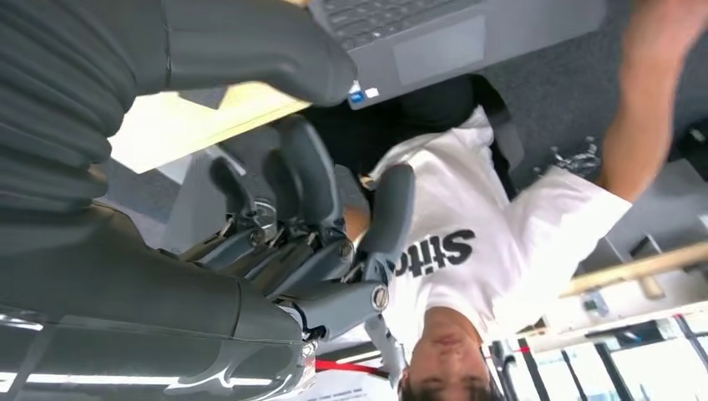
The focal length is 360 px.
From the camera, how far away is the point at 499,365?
187.2cm

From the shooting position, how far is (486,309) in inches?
28.64

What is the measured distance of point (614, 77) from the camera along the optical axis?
1765 mm
